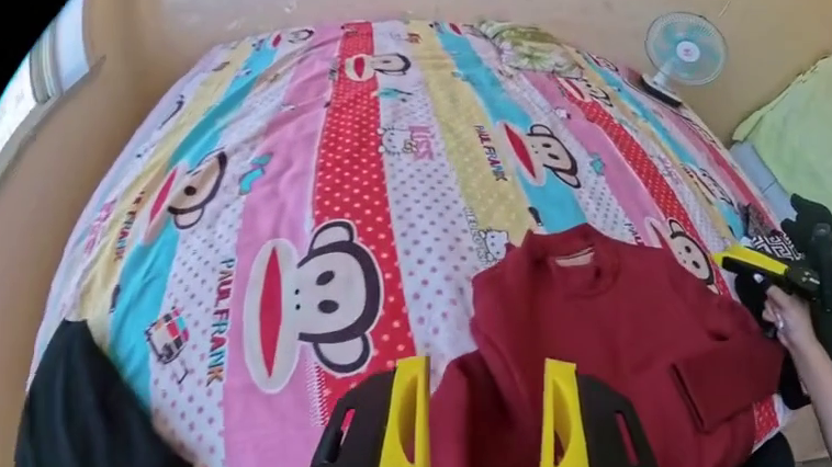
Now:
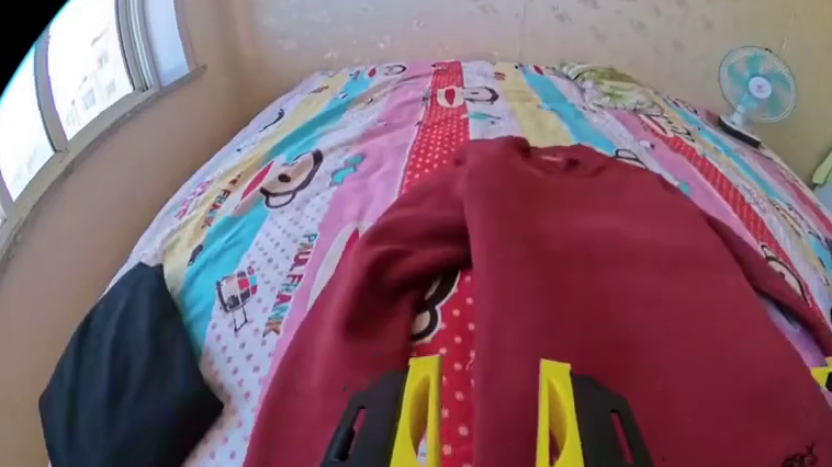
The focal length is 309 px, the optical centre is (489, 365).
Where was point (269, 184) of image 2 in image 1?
[175, 199]
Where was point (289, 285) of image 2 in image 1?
[219, 325]
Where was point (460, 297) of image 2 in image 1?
[387, 320]
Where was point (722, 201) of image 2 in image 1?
[635, 175]
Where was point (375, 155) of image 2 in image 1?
[283, 151]
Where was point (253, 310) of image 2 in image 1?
[190, 359]
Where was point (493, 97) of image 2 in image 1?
[405, 65]
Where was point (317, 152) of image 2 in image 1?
[221, 154]
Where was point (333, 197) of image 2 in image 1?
[244, 209]
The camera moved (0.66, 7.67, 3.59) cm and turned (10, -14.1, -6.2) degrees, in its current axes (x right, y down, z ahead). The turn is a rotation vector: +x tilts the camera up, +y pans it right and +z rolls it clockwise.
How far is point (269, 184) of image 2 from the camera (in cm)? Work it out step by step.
Match in image 1: (175, 199)
Lens distortion: too large to triangulate
Depth ≈ 42.9 cm
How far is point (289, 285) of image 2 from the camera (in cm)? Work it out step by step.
Match in image 1: (219, 325)
Lens distortion: too large to triangulate
Depth ≈ 33.4 cm
